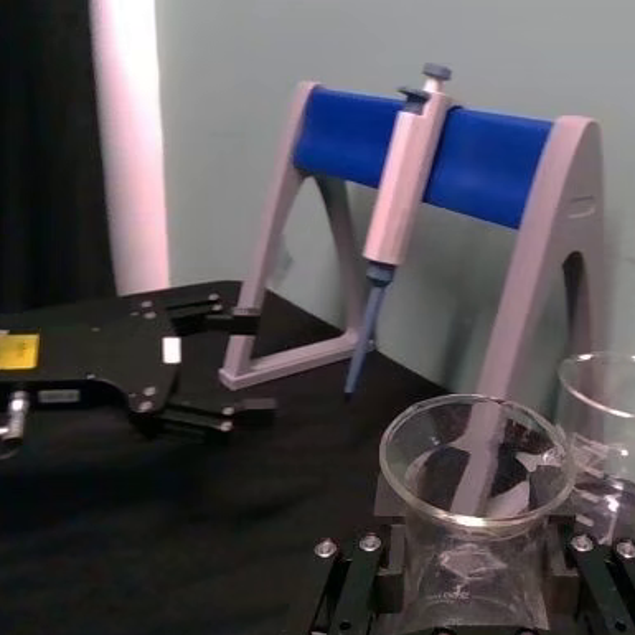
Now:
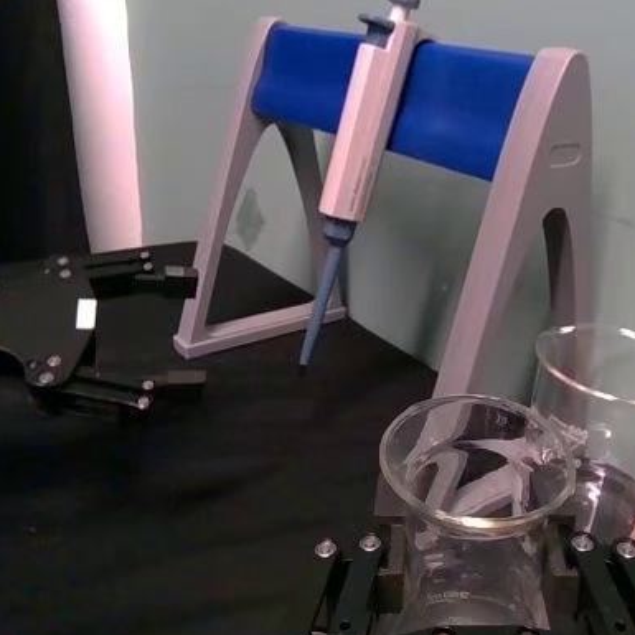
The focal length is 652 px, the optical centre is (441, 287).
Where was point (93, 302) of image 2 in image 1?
[176, 340]
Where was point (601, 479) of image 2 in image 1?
[618, 492]
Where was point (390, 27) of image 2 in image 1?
[425, 97]
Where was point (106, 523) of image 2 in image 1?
[181, 537]
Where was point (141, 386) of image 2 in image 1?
[221, 412]
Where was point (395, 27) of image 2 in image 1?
[430, 97]
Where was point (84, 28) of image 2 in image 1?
[119, 84]
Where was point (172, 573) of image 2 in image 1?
[244, 578]
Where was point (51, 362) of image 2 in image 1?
[147, 392]
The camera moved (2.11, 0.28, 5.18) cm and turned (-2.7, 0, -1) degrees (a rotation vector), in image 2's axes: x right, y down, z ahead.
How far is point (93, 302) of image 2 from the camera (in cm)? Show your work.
Match in image 1: (176, 340)
Lens distortion: small
With the camera's turn undone = (176, 340) rotated by (2.7, 0, 1) degrees = (176, 305)
Disparity in x = 176 - 93 = 83 px
Pixels from centre = 176 - 441 = -265 px
Depth = (focal length × move right - pixels from centre × move ahead) / disparity = (652 × 2.11 - (-265) × 5.18) / 83 = (1375.72 - (-1372.7)) / 83 = 2748.42 / 83 = 33.1 cm
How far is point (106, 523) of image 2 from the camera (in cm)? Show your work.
Match in image 1: (181, 537)
Lens distortion: small
With the camera's turn undone = (181, 537) rotated by (2.7, 0, 1) degrees = (181, 498)
Disparity in x = 181 - 106 = 75 px
Pixels from centre = 181 - 441 = -260 px
Depth = (focal length × move right - pixels from centre × move ahead) / disparity = (652 × 2.11 - (-260) × 5.18) / 75 = (1375.72 - (-1346.8)) / 75 = 2722.52 / 75 = 36.3 cm
